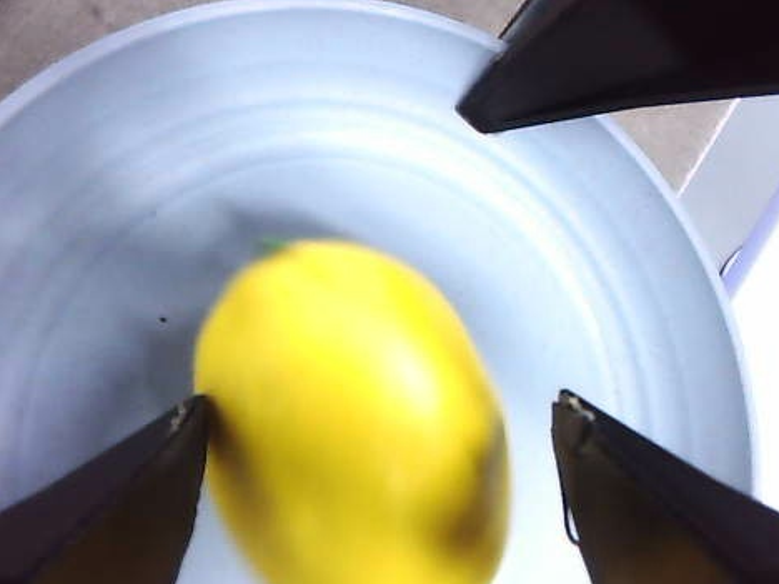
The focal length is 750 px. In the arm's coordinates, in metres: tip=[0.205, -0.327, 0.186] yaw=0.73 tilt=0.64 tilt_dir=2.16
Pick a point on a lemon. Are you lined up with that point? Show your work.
Lemon: at (357, 468)
Where the gripper would land if it went straight down: (381, 418)
Offset right in the picture: about -0.005 m
Offset up in the picture: about -0.009 m
Picture right, in the arm's axes = (cos(yaw), sin(yaw)) = (cos(0.73), sin(0.73)) = (0.745, 0.667)
Picture up, in the arm's axes = (-sin(yaw), cos(yaw)) = (-0.667, 0.745)
Move = offset right * picture right + offset up * picture up = -0.005 * (0.745, 0.667) + (-0.009) * (-0.667, 0.745) = (0.002, -0.010) m
New position = tip + move = (0.205, -0.327) + (0.002, -0.010) = (0.207, -0.337) m
Distance to move = sqrt(0.002^2 + (-0.010)^2) = 0.010 m
Lined up (within 0.02 m)? 0.010 < 0.02, so yes
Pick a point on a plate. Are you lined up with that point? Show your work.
Plate: at (34, 293)
Where the gripper would land if it went straight down: (381, 418)
Offset right in the picture: about -0.074 m
Offset up in the picture: about 0.030 m
Picture right, in the arm's axes = (cos(yaw), sin(yaw)) = (cos(0.73), sin(0.73)) = (0.745, 0.667)
Picture up, in the arm's axes = (-sin(yaw), cos(yaw)) = (-0.667, 0.745)
Move = offset right * picture right + offset up * picture up = -0.074 * (0.745, 0.667) + 0.030 * (-0.667, 0.745) = (-0.075, -0.027) m
New position = tip + move = (0.205, -0.327) + (-0.075, -0.027) = (0.130, -0.354) m
Distance to move = sqrt((-0.075)^2 + (-0.027)^2) = 0.080 m
Lined up (within 0.02 m)? 0.080 >= 0.02, so no
